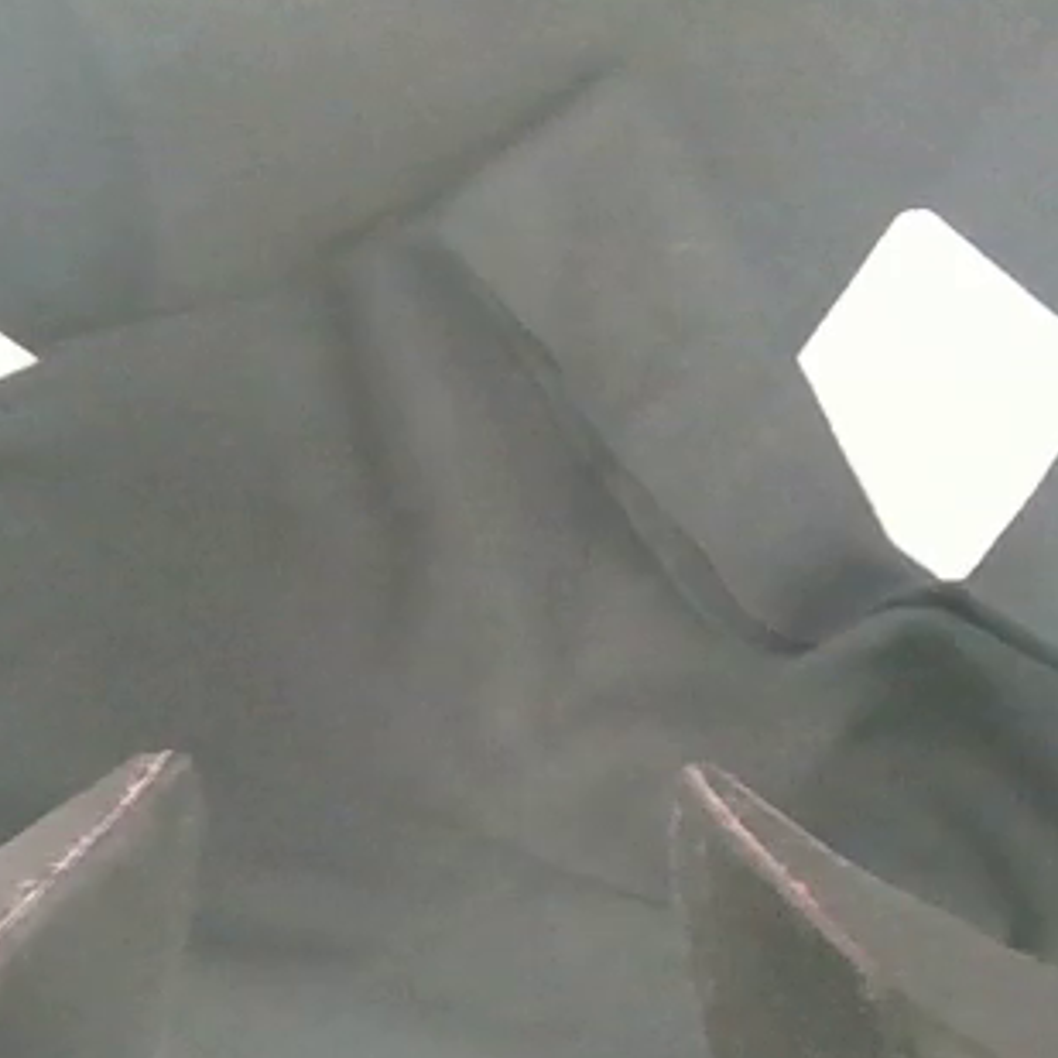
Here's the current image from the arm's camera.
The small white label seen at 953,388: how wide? Measured across, the small white label seen at 953,388 comes to 2.0 inches.
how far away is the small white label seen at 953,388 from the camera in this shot From the lens, the small white label seen at 953,388 is about 9.7 inches away.
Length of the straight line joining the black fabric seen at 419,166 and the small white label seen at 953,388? The small white label seen at 953,388 lies at a distance from the black fabric seen at 419,166 of about 4.2 inches.
